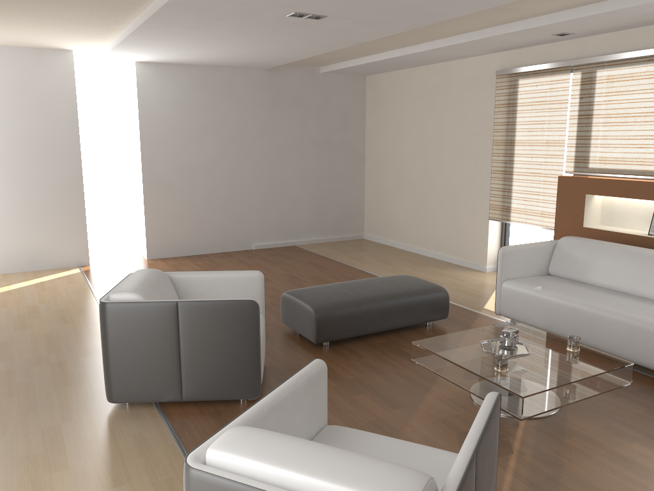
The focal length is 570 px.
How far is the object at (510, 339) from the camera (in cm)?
351.1
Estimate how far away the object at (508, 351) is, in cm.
347.0
